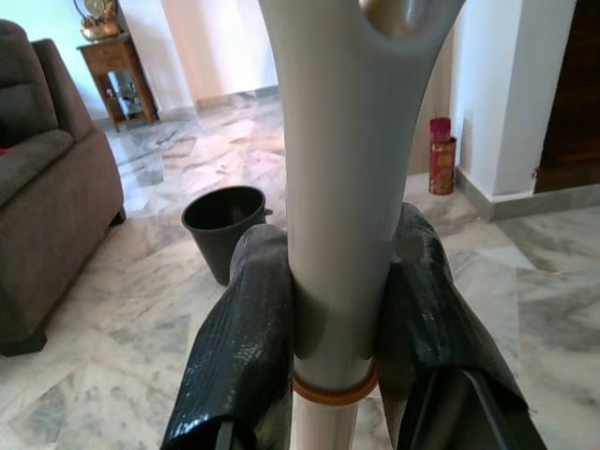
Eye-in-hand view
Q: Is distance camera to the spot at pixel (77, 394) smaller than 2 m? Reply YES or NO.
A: YES
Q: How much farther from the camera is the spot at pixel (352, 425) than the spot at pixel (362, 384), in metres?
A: Close to 0.027 m.
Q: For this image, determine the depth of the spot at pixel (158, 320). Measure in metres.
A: Somewhere near 1.213 m.
